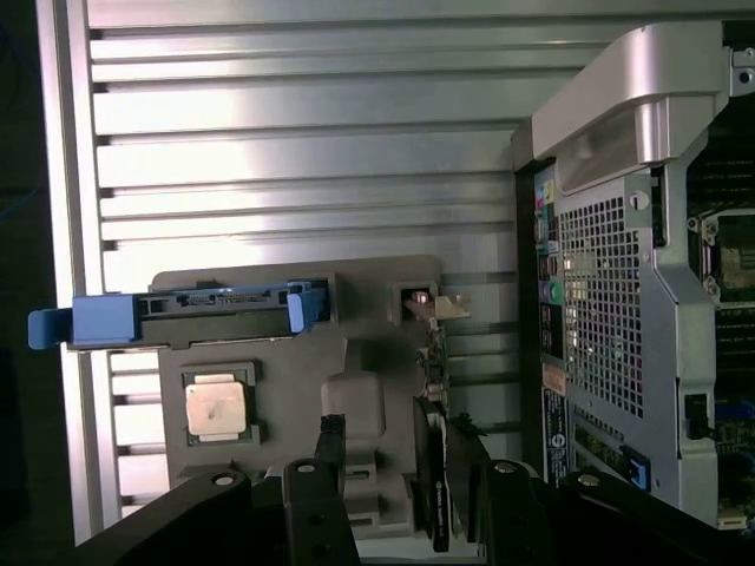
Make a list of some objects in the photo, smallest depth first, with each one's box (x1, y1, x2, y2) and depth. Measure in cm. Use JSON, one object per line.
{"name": "silver computer case", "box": [512, 21, 755, 525], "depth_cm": 24.2}
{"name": "CPU processor", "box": [690, 209, 755, 307], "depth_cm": 34.6}

